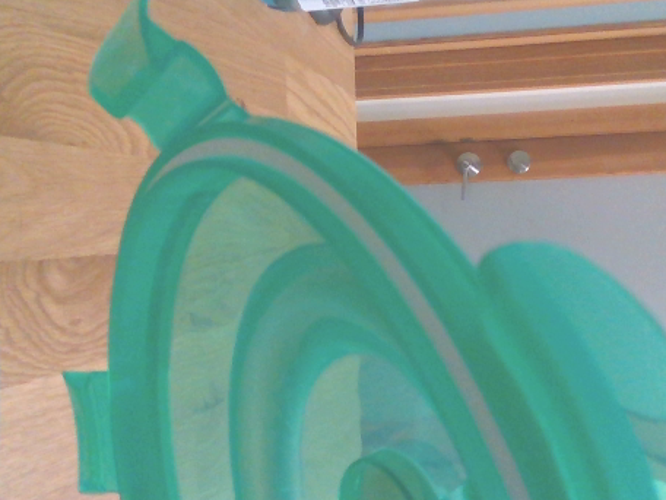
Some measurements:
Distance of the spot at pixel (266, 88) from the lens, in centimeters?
67.3
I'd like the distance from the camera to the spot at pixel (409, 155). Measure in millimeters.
2367
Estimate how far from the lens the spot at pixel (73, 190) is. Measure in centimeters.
42.3
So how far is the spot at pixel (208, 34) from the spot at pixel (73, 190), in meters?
0.192
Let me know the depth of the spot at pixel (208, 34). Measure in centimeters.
57.5
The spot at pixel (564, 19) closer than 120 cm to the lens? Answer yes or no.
No.
